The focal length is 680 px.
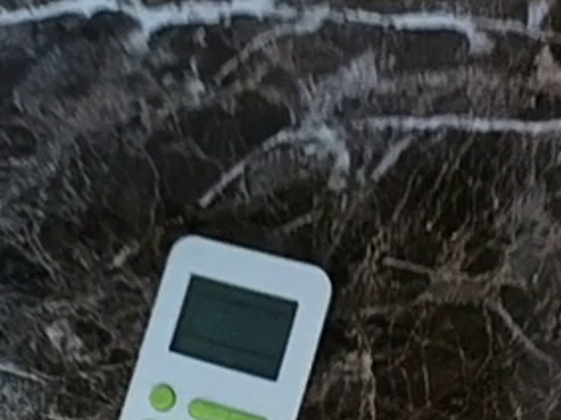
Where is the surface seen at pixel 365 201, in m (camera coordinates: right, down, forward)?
(0.030, -0.003, 0.240)

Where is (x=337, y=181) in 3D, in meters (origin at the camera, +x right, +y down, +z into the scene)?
(0.021, -0.010, 0.242)

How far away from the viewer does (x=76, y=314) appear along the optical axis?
0.238 m

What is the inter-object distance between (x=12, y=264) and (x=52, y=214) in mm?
25

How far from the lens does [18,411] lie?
23.1 centimetres

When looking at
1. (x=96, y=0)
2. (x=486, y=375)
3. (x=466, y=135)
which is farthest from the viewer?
(x=96, y=0)

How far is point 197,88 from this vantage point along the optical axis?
255 mm

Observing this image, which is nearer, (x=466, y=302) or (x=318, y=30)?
(x=466, y=302)

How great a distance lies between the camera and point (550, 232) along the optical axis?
23.2 centimetres

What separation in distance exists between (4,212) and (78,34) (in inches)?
3.14

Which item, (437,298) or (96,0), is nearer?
(437,298)

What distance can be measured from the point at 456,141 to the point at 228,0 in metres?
0.105

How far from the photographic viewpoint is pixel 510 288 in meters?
0.229

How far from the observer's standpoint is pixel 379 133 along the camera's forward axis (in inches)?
9.66

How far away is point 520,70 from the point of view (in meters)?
0.247

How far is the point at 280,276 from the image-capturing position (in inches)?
8.68

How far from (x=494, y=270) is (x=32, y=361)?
0.169 meters

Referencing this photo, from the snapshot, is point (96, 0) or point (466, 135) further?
point (96, 0)

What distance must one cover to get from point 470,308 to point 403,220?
3.9 cm

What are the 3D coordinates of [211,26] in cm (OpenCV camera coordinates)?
(-2.7, -7.2, 26.1)

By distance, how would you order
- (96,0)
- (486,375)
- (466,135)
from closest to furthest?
1. (486,375)
2. (466,135)
3. (96,0)

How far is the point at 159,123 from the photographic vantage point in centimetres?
25.3

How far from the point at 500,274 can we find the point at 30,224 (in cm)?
17.4
